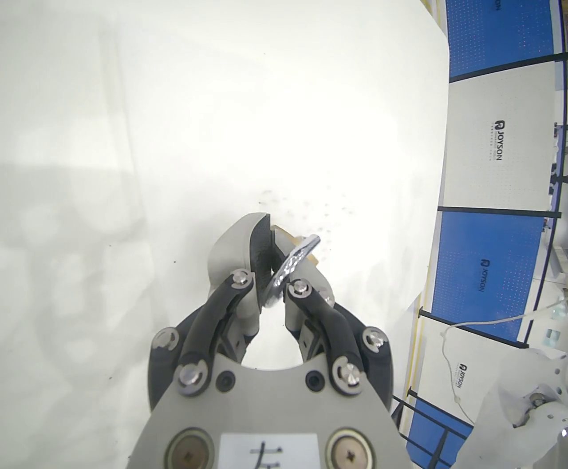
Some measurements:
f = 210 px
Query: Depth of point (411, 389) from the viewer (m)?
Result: 3.626 m
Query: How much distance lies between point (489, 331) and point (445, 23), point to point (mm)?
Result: 3716 mm
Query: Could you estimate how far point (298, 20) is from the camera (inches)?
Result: 6.1 in
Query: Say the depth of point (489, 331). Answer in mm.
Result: 2459 mm
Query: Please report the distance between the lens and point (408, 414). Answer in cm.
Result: 364.5 cm
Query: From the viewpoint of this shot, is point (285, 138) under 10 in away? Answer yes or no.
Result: yes
